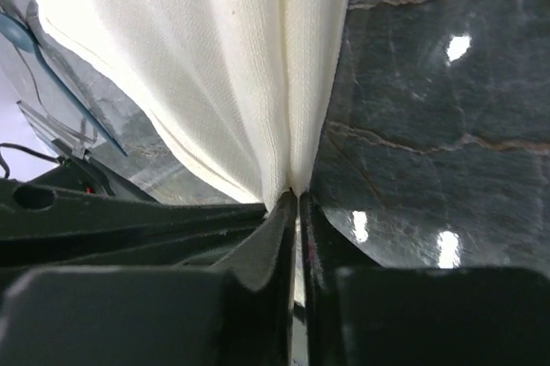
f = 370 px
Q: Is the cloth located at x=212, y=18 left or right of the robot hand?
A: left
Q: Estimate the distance between the fingertips and the blue spoon. A rough figure will do.
A: 34 cm
Q: Would the cloth remain out ahead of the end effector after it moves 6.5 cm forward? Return a boolean.
A: false
